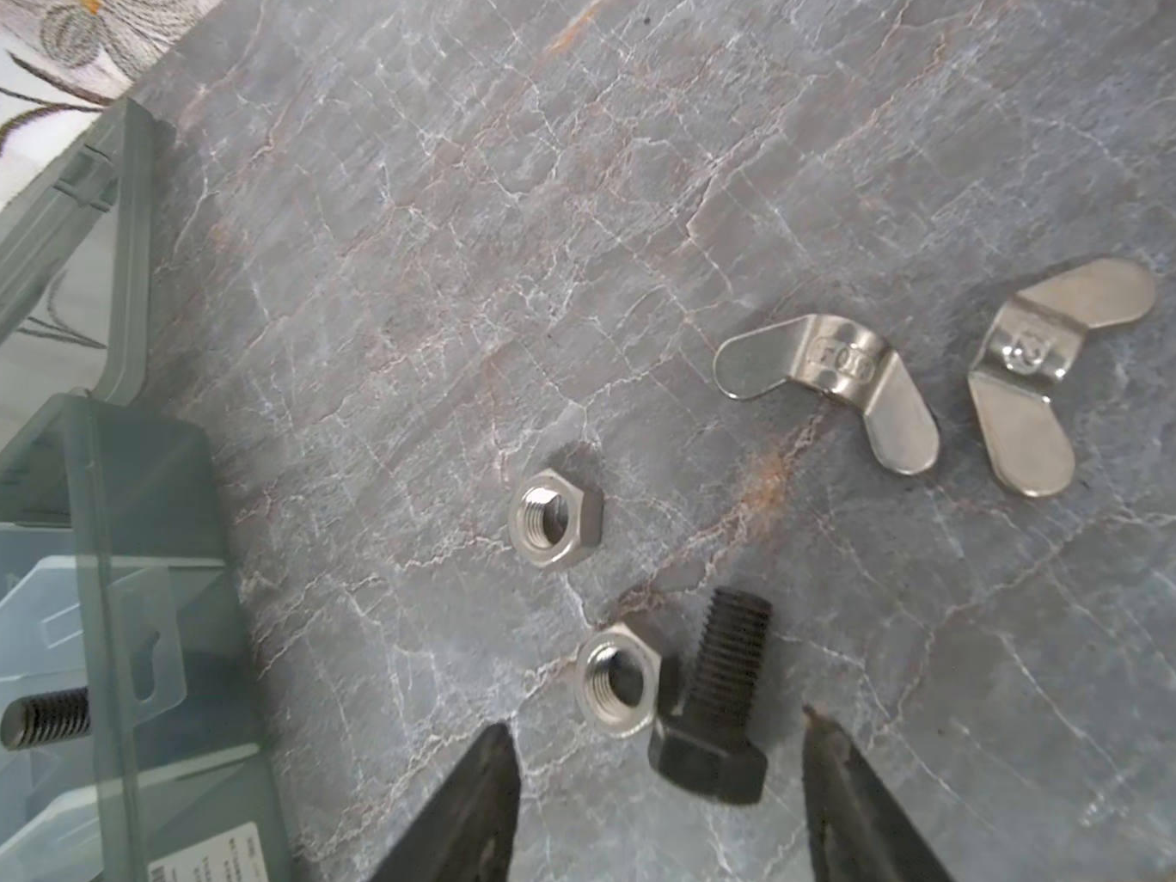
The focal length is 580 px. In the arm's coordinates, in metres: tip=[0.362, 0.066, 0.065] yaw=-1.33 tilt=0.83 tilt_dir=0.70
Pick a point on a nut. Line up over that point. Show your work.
Nut: pixel (552, 511)
Where the gripper would land: (723, 714)
Gap right in the image ≈ -0.057 m
Gap up in the image ≈ 0.046 m
Image right, in the arm's axes = (cos(yaw), sin(yaw)) = (cos(-1.33), sin(-1.33)) = (0.238, -0.971)
Image up, in the arm's axes = (-sin(yaw), cos(yaw)) = (0.971, 0.238)
Move = gap right · image right + gap up · image up = -0.057 · (0.238, -0.971) + 0.046 · (0.971, 0.238) = (0.031, 0.066) m
Goal = tip + move = (0.362, 0.066) + (0.031, 0.066) = (0.393, 0.132) m
Distance to move = √(0.031² + 0.066²) = 0.073 m
Already lined up (within 0.02 m)? 0.073 ≥ 0.02, so no
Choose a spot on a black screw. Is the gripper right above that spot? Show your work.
Black screw: pixel (701, 751)
Where the gripper would land: (723, 714)
Gap right in the image ≈ -0.004 m
Gap up in the image ≈ -0.006 m
Image right, in the arm's axes = (cos(yaw), sin(yaw)) = (cos(-1.33), sin(-1.33)) = (0.238, -0.971)
Image up, in the arm's axes = (-sin(yaw), cos(yaw)) = (0.971, 0.238)
Move = gap right · image right + gap up · image up = -0.004 · (0.238, -0.971) + (-0.006) · (0.971, 0.238) = (-0.007, 0.002) m
Goal = tip + move = (0.362, 0.066) + (-0.007, 0.002) = (0.355, 0.068) m
Distance to move = √((-0.007)² + 0.002²) = 0.007 m
Lined up (within 0.02 m)? 0.007 < 0.02, so yes
